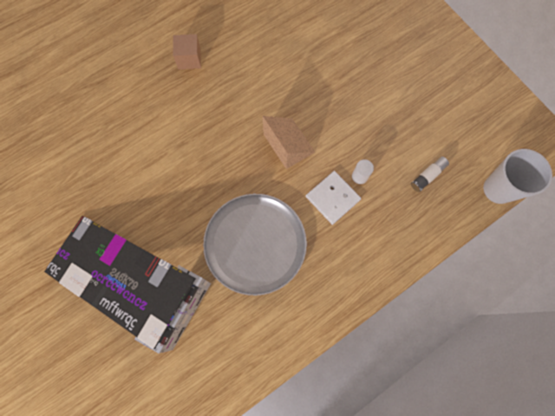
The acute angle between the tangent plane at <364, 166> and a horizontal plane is 0°.
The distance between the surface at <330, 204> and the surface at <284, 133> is 14 cm.
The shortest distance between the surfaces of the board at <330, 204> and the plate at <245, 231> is 4 cm.
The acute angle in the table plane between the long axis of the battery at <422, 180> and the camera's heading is 48°.
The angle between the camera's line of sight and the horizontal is 75°.
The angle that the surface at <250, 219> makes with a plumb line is 90°.
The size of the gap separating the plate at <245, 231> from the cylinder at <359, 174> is 12 cm.
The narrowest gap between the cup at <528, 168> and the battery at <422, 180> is 7 cm.
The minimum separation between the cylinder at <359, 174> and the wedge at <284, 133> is 7 cm.
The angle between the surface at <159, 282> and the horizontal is 22°.
